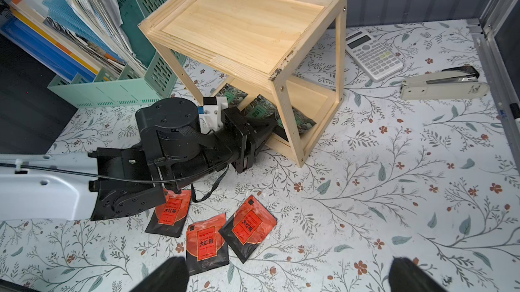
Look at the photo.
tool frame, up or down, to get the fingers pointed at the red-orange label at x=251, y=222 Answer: Down.
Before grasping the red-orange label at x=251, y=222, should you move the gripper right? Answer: Nope.
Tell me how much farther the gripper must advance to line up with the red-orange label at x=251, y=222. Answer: Roughly 24.0 cm.
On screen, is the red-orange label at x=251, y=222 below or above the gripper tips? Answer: Above.
